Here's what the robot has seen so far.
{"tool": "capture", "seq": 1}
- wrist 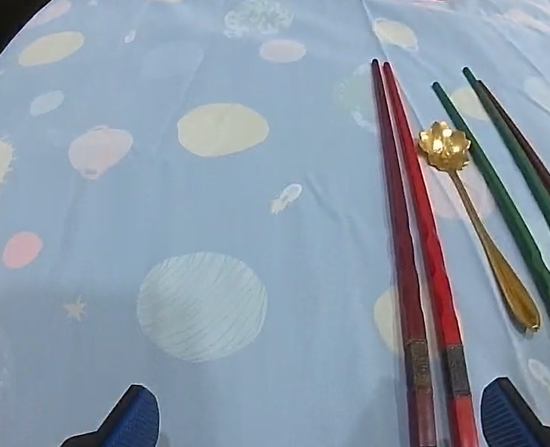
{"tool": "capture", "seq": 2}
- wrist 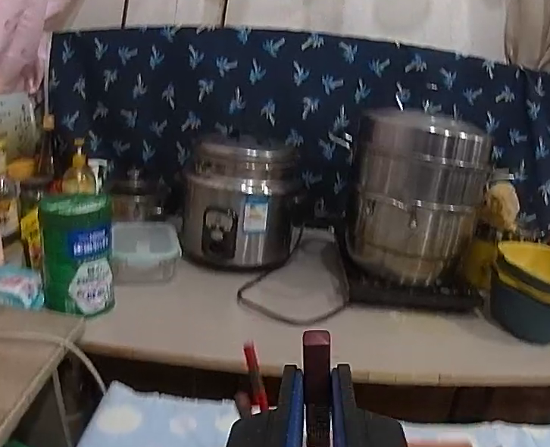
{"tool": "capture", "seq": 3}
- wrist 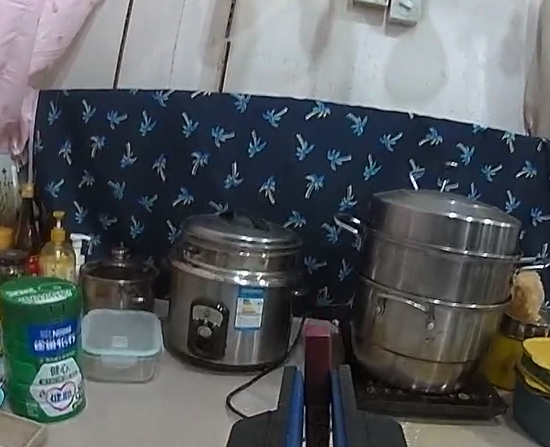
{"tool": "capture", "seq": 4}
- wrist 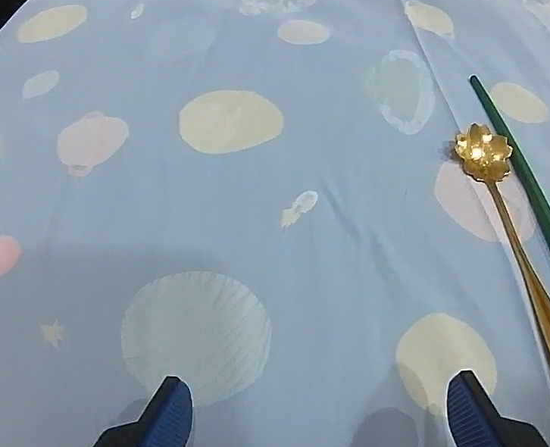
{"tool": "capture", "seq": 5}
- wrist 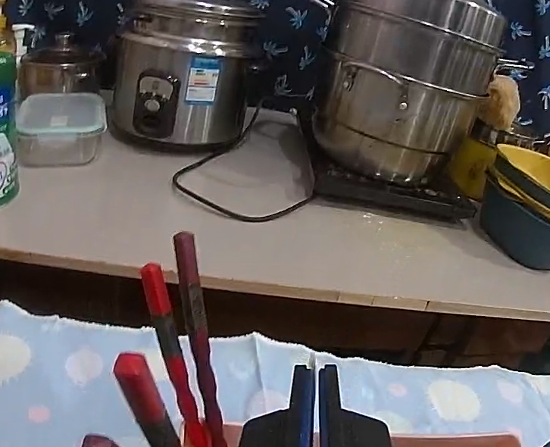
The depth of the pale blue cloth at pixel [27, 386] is 33.4 centimetres.
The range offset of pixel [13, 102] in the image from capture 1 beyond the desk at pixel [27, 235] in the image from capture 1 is 7.2 centimetres.
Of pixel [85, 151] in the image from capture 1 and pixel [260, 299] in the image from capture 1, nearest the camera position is pixel [260, 299] in the image from capture 1.
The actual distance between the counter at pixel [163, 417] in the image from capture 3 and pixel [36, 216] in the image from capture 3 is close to 60.5 centimetres.
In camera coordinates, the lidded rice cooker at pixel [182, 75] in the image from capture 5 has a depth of 68.3 centimetres.
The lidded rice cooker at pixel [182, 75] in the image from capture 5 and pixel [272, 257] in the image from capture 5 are 32.6 centimetres apart.
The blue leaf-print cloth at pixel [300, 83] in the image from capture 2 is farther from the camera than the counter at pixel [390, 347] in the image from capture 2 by 37.7 centimetres.
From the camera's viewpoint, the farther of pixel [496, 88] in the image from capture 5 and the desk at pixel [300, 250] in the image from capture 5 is pixel [496, 88] in the image from capture 5.
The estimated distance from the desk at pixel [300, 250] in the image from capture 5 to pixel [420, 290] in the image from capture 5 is 15.8 centimetres.
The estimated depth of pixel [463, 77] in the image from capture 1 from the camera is 28.0 centimetres.
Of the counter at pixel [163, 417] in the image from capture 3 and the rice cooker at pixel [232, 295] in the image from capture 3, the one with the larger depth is the rice cooker.
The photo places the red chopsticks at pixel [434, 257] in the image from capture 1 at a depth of 17.8 centimetres.
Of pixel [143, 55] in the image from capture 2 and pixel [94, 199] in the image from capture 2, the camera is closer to pixel [94, 199] in the image from capture 2.
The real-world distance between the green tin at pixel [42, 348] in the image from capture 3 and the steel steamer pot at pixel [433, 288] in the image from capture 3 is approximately 57.4 centimetres.
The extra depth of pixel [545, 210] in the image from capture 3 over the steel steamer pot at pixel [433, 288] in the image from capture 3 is 29.0 centimetres.
